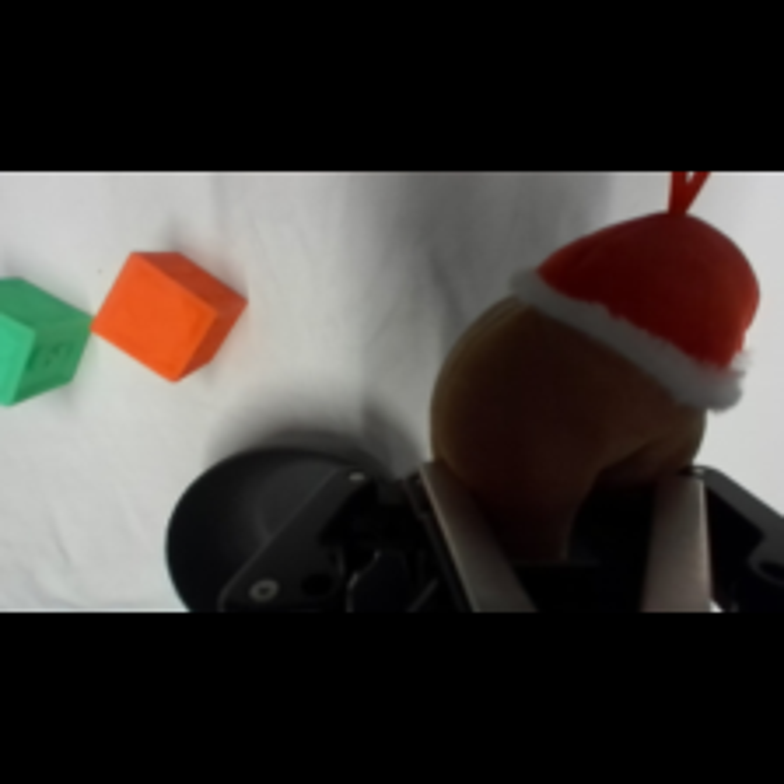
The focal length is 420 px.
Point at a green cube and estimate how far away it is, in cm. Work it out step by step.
Pixel: (40, 341)
Opposite edges: (45, 292), (45, 390)
Apparent size = 390 - 292 = 98 px
Actual size ≈ 6.4 cm
Distance from the camera = focal length × actual size / apparent size = 420 × 6.4 / 98 = 27.4 cm
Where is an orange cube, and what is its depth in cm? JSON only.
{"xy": [169, 316], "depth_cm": 24.0}
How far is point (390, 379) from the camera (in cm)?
29.9
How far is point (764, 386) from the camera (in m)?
0.296
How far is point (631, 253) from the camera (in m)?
0.099
